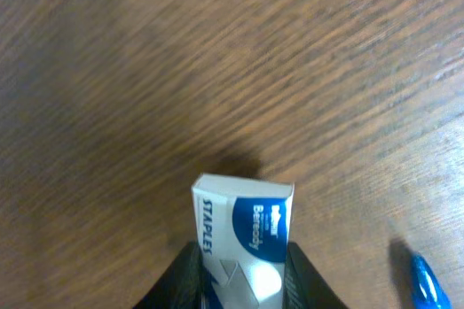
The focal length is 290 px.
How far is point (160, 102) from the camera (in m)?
0.102
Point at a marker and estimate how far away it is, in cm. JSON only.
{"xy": [426, 279], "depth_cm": 9.9}
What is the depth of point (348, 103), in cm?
9.1
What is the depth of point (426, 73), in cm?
8.5
